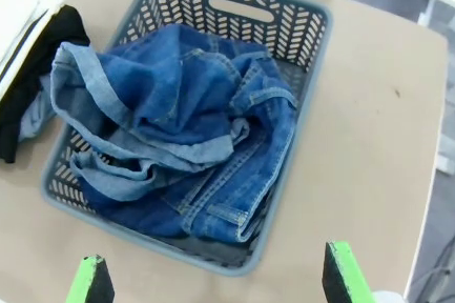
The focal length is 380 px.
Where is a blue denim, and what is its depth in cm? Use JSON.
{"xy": [179, 129], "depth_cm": 39.2}
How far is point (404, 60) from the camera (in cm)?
51.4
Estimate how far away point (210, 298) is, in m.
0.43
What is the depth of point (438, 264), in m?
1.27
